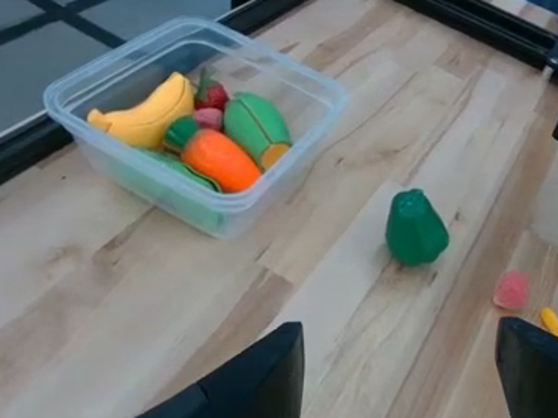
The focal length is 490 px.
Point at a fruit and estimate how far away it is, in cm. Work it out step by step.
Location: (253, 122)
Edges: (240, 144), (276, 108)
Span in pixels = √((276 − 240)² + (144 − 108)²) = 51 px
Physical span ≈ 4.3 cm
Depth = focal length × physical span ÷ span in pixels = 490 × 4.3 ÷ 51 = 41.3 cm
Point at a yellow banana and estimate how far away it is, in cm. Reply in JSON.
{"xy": [136, 125], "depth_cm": 37.5}
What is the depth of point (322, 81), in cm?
40.4
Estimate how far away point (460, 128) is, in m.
0.525
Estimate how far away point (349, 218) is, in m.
0.412
